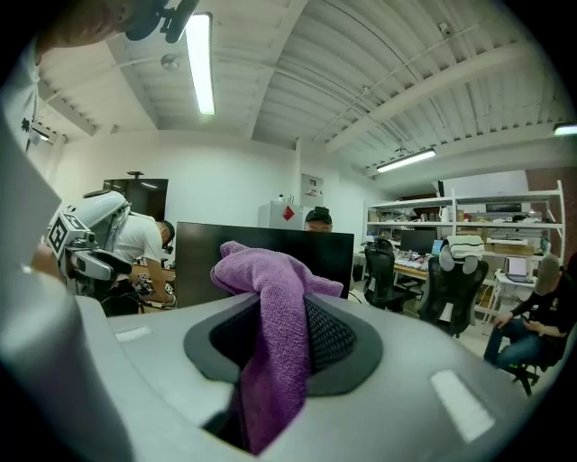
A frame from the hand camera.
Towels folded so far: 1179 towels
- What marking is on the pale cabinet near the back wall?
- A red diamond
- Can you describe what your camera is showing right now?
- My gripper is holding a purple cloth above a pale surface in a workshop-like office, with monitors, shelves, office chairs and several people around.
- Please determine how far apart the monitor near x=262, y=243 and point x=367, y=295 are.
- 1.71 meters.
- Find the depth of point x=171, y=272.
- 1.01 meters.
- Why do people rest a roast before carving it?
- Resting lets the juices settle back into the meat, so less is lost when it's cut.
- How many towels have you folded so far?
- 1179 towels
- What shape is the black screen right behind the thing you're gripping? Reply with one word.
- Rectangular
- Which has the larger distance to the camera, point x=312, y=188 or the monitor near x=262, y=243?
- Point x=312, y=188.
